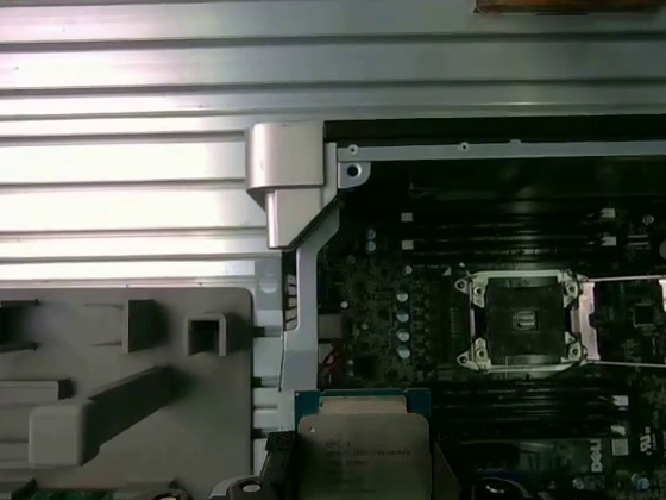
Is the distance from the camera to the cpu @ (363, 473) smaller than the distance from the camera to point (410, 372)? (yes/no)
Yes
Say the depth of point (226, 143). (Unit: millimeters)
Approximately 389 mm.
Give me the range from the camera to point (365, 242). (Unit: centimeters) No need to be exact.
The depth is 36 cm.
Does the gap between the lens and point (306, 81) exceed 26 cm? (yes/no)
Yes
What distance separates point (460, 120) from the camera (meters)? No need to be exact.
That's 0.21 m.
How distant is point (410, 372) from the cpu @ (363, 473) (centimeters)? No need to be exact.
21 cm or so.
